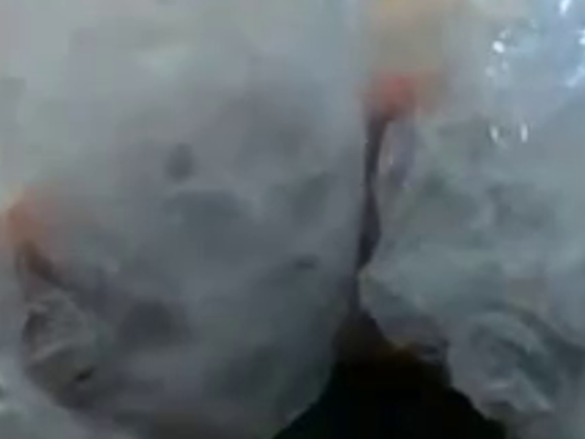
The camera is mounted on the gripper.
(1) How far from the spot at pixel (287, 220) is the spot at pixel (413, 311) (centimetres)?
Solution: Approximately 2.4 centimeters
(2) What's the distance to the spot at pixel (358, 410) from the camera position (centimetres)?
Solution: Approximately 9.0 centimeters
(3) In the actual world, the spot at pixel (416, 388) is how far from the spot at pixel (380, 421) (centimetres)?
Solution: Approximately 1.0 centimeters
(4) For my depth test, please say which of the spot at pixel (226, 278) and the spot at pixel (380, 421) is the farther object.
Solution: The spot at pixel (226, 278)
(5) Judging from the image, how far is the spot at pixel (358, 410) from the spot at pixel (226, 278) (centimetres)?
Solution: Approximately 3.7 centimeters
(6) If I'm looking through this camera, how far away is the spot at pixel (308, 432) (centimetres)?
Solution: Approximately 8.4 centimeters
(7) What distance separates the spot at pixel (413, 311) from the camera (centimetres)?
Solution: Approximately 10.6 centimeters
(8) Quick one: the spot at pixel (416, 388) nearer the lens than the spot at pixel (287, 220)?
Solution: Yes
